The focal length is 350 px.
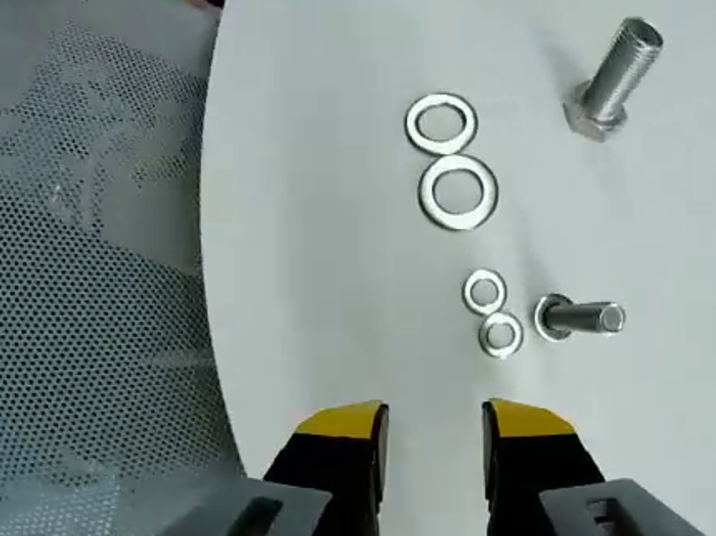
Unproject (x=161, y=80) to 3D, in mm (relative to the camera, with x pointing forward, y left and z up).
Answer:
(192, 143, 124)

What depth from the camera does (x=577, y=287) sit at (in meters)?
0.131

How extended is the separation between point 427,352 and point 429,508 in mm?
77

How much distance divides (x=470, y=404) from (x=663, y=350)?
0.318 ft

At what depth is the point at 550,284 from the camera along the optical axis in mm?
134

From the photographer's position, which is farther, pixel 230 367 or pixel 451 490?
pixel 230 367

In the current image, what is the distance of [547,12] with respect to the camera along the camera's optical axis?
15.0 cm

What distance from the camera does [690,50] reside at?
4.75 inches

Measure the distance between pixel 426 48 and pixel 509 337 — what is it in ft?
0.514

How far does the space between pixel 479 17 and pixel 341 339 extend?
0.195 m

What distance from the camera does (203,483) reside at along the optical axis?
0.164 m

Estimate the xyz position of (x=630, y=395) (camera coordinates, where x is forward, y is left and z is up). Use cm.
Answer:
(11.7, -12.0, -6.2)

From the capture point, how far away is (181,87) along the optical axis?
0.672 feet

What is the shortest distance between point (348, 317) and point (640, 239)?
0.141 m

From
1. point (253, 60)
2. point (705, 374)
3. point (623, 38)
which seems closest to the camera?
point (623, 38)

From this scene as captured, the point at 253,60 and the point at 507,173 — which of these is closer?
the point at 507,173

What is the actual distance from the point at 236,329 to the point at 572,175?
0.178 metres

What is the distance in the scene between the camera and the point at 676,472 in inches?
3.96

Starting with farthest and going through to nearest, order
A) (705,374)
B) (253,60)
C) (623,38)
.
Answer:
1. (253,60)
2. (705,374)
3. (623,38)

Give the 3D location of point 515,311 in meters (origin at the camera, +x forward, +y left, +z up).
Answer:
(0.136, -0.066, -0.019)

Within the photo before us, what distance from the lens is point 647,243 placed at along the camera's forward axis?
12.3 cm

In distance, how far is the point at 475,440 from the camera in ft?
0.436
